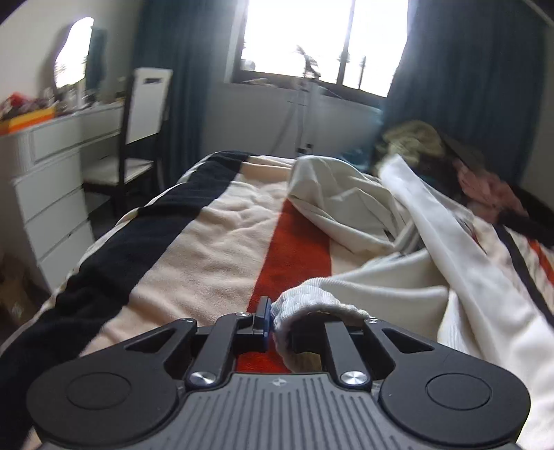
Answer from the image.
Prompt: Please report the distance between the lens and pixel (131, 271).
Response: ~26.5 cm.

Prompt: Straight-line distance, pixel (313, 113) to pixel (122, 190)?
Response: ~123.8 cm.

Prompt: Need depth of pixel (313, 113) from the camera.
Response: ~153.4 cm.

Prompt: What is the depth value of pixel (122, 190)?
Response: ~110.0 cm.

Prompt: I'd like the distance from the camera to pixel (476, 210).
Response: ~114.2 cm.

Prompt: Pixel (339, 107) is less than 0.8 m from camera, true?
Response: Nope.

